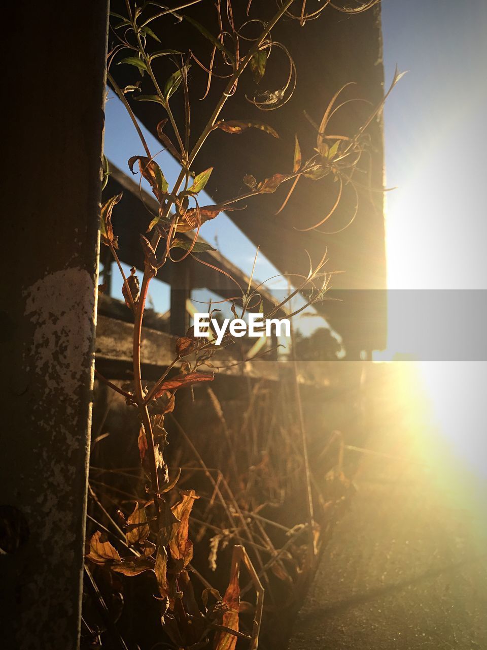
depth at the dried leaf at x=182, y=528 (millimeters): 272
